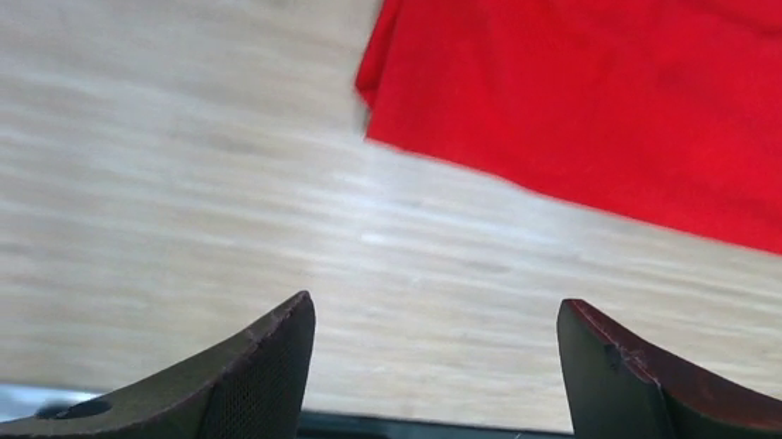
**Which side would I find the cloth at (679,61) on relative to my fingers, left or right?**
right

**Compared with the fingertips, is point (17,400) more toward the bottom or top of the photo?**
bottom

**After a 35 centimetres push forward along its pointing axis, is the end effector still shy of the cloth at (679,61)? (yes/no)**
no

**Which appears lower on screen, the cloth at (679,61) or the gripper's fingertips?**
the gripper's fingertips

